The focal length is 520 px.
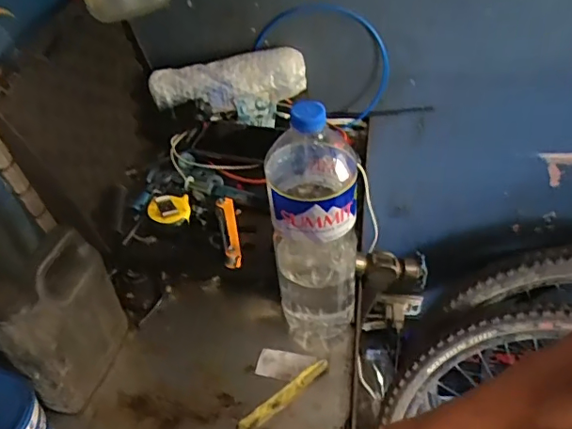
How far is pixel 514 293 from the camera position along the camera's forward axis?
1.025 metres

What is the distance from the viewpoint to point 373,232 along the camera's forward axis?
2.742 ft

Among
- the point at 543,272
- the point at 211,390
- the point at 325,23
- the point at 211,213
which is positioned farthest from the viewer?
the point at 543,272

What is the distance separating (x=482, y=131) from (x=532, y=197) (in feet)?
0.659

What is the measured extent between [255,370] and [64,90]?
1.429 ft

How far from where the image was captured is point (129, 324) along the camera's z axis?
67.1 cm

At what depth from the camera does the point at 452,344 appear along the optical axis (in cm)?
102.4

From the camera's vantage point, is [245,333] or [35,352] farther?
[245,333]

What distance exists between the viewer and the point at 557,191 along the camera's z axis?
101.2 cm

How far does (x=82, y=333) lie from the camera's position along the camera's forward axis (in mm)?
562

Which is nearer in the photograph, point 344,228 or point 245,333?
point 344,228

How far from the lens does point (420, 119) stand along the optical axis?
948 millimetres

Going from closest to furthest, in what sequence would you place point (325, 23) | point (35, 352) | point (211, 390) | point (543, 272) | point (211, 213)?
point (35, 352) < point (211, 390) < point (211, 213) < point (325, 23) < point (543, 272)

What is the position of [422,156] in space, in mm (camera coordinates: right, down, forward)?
(265, -112, 1012)

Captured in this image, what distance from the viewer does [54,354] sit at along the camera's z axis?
0.522m

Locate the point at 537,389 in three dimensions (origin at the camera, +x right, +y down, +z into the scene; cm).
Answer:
(19.3, 13.4, 40.0)

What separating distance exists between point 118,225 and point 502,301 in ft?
2.477

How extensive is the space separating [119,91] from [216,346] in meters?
0.414

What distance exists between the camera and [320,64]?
0.888 m

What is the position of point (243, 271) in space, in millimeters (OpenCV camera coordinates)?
(-57, 75, 691)

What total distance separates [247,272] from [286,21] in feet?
1.361

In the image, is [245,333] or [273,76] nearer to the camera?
[245,333]

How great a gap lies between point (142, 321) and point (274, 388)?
20.1cm
